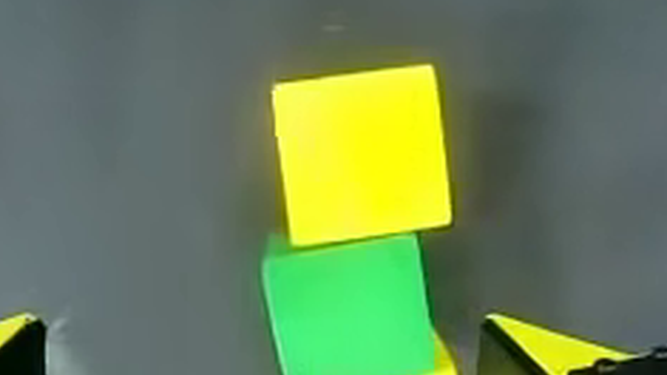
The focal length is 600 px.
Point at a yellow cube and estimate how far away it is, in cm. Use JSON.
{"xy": [361, 149], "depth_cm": 10.2}
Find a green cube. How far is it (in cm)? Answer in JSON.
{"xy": [350, 305], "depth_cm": 10.3}
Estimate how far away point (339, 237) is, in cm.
10.3
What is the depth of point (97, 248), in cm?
13.5
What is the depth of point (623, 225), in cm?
12.5
